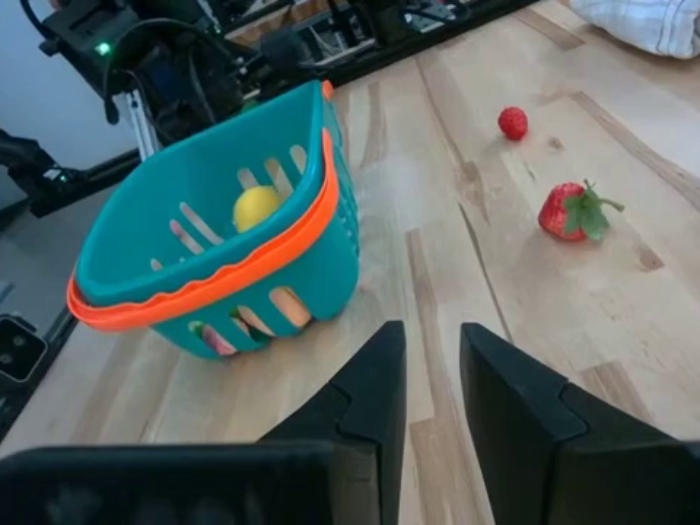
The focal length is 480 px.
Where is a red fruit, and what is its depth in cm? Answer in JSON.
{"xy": [512, 118], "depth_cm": 38.5}
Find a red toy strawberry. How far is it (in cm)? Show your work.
Position in the image: (570, 218)
Opposite edges: (550, 195), (603, 231)
Apparent span = √((603 − 550)² + (231 − 195)²) = 64 px
Real span ≈ 3.6 cm
Distance = focal length × real span / apparent span = 480 × 3.6 / 64 = 27.0 cm
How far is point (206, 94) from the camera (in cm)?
56.1
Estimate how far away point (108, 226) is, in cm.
32.0
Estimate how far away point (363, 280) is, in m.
0.328
